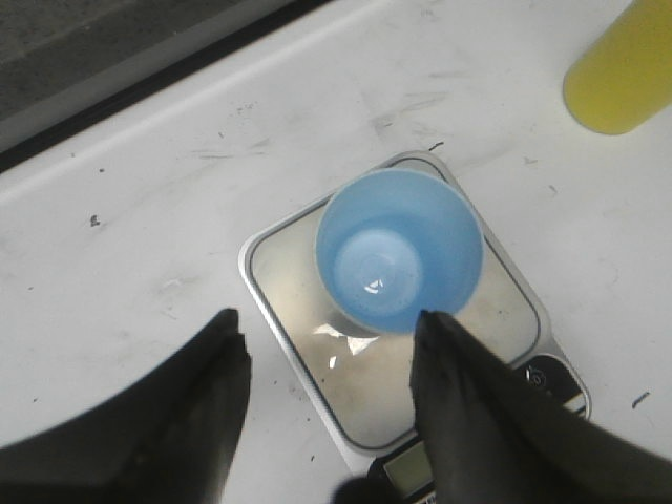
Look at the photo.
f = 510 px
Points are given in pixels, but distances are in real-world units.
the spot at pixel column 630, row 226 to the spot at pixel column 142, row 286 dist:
33.1cm.
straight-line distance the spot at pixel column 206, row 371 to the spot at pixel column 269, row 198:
26.5cm.
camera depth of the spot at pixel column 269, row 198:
35.0cm.
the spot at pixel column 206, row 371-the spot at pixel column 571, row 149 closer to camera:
The spot at pixel column 206, row 371.
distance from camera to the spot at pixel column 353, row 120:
36.7cm.
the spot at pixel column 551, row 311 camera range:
34.2cm.
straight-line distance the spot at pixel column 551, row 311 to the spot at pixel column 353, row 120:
18.7cm.
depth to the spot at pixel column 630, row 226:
35.8cm.
